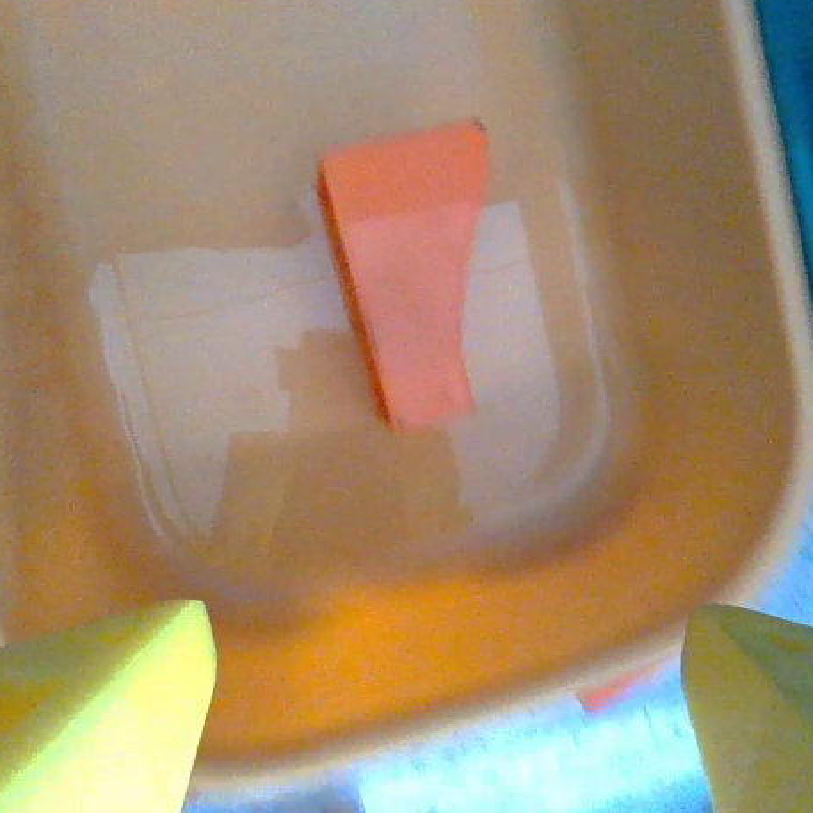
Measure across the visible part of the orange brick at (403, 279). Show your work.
Real span ~ 6.5 cm
Edge pixels: (403, 136), (403, 427)
Apparent span = 427 - 136 = 291 px
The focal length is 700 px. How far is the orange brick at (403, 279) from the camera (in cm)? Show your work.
Depth = focal length * real span / apparent span = 700 * 6.5 / 291 = 15.6 cm
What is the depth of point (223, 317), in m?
0.182
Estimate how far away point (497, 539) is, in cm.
19.4
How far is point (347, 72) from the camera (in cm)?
18.5
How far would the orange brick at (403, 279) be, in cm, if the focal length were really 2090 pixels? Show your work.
Depth = focal length * real span / apparent span = 2090 * 6.5 / 291 = 46.7 cm
